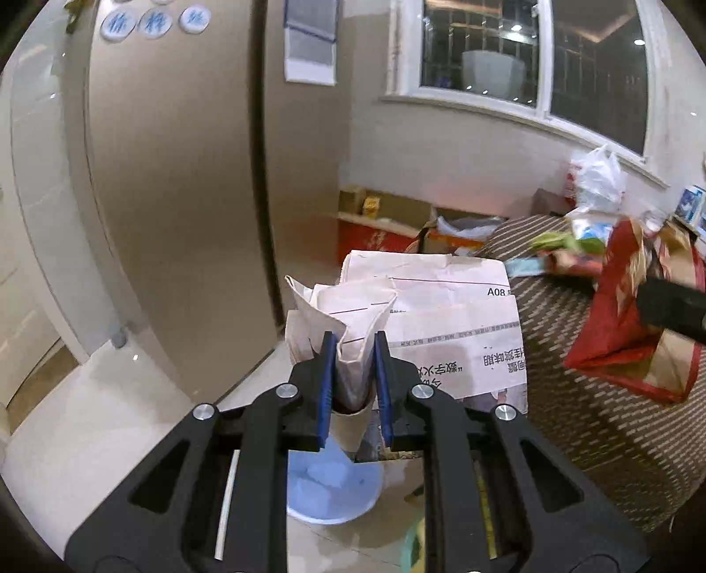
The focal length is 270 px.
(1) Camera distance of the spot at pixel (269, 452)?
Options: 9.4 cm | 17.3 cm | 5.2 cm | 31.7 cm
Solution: 5.2 cm
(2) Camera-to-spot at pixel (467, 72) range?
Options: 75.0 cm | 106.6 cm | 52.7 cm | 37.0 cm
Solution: 106.6 cm
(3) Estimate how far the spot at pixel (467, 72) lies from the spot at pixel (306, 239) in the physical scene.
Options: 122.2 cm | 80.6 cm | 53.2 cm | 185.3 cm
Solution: 122.2 cm
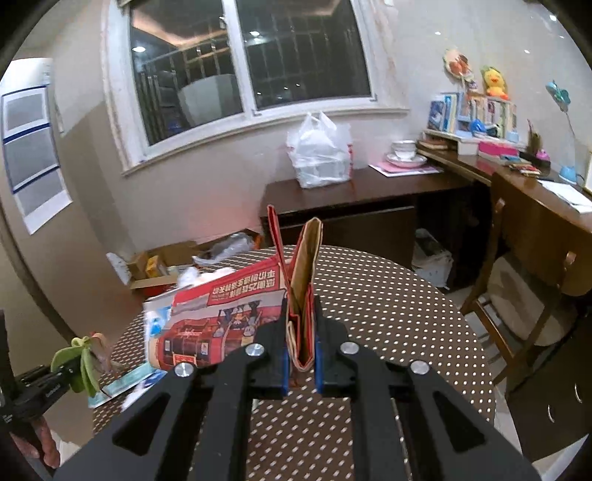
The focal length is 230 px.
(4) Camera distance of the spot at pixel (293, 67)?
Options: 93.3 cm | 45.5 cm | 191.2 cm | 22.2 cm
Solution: 93.3 cm
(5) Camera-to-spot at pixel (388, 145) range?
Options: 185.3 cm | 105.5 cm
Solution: 105.5 cm
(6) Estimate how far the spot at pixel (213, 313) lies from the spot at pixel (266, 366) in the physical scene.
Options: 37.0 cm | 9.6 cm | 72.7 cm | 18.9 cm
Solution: 9.6 cm
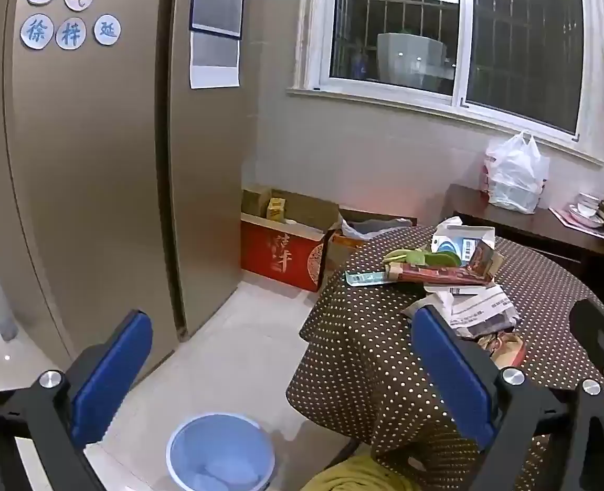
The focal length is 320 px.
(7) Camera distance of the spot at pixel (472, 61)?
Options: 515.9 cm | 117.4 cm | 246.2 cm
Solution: 117.4 cm
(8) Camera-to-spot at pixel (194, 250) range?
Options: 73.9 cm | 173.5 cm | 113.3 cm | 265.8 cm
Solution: 113.3 cm
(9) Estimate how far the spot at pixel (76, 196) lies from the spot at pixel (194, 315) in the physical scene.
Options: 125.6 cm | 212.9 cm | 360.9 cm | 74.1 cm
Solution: 74.1 cm
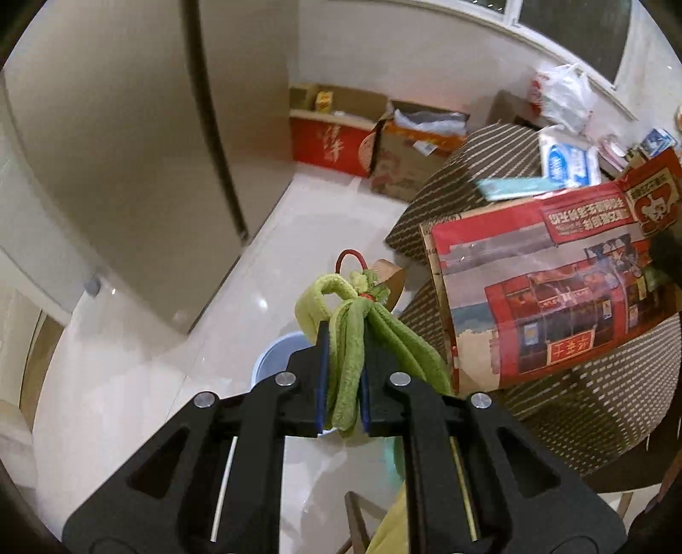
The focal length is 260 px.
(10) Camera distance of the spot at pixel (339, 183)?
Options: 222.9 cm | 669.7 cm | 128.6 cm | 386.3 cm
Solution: 128.6 cm
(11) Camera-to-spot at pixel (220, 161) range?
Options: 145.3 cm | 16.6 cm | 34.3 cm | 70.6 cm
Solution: 70.6 cm
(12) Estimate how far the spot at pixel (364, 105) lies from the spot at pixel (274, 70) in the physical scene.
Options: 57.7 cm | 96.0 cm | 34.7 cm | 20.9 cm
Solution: 57.7 cm
